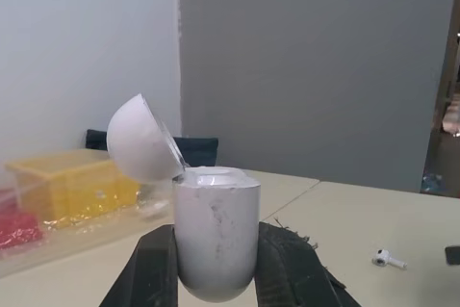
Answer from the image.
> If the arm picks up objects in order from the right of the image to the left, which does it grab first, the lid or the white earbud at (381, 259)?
the white earbud
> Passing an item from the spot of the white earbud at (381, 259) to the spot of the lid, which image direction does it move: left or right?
left
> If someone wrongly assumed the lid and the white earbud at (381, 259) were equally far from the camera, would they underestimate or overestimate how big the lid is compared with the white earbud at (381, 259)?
overestimate
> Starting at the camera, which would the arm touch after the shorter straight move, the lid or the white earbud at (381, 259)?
the lid
